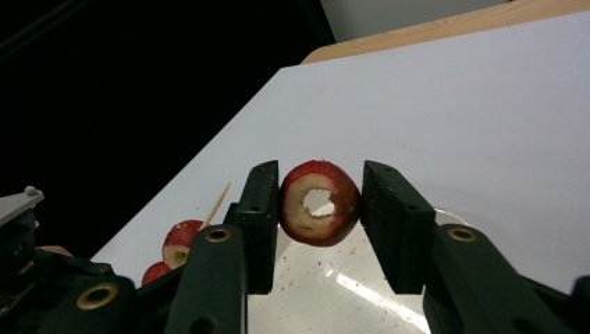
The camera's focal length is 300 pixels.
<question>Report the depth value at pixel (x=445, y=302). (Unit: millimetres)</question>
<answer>approximately 63 millimeters</answer>
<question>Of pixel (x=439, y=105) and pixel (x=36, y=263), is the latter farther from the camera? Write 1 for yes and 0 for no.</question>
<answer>0</answer>
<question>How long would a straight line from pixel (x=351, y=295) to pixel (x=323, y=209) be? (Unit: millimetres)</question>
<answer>approximately 85 millimeters</answer>
